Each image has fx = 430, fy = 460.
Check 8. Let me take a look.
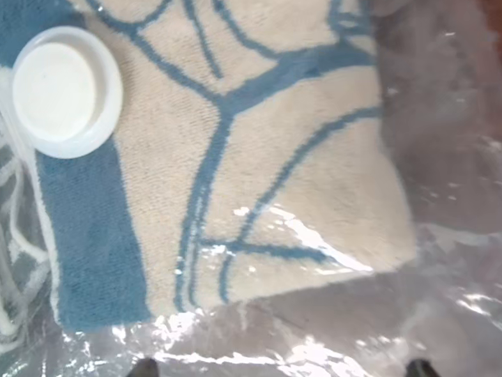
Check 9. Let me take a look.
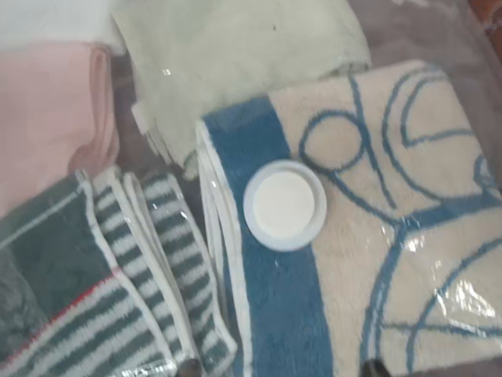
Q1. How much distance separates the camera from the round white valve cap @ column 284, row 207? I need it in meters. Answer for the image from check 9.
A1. It's 0.29m away.

